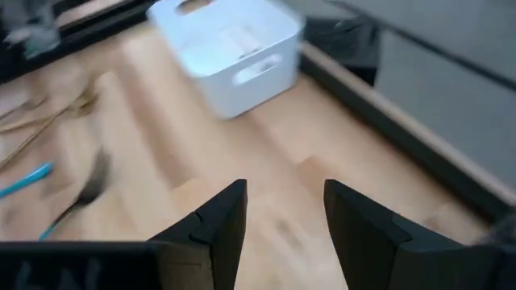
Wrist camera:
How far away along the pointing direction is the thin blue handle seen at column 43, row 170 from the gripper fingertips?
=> Something like 7.7 inches.
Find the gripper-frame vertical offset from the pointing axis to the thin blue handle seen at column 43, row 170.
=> It's 3.4 inches down.
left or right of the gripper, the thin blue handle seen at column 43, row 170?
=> Left.
